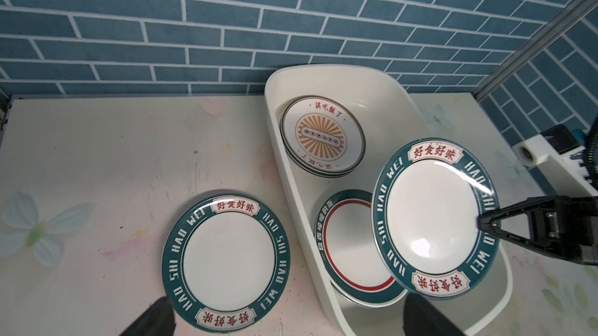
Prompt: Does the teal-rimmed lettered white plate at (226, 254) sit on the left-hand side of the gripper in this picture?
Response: yep

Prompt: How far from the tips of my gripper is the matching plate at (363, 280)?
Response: 13.9 inches

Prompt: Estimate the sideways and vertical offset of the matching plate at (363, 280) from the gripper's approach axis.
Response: right by 4.9 inches; down by 9.9 inches

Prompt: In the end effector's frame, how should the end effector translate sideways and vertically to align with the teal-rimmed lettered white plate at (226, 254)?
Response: left by 3.5 inches; down by 7.9 inches

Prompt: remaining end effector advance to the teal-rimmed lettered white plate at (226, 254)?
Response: 8.7 inches

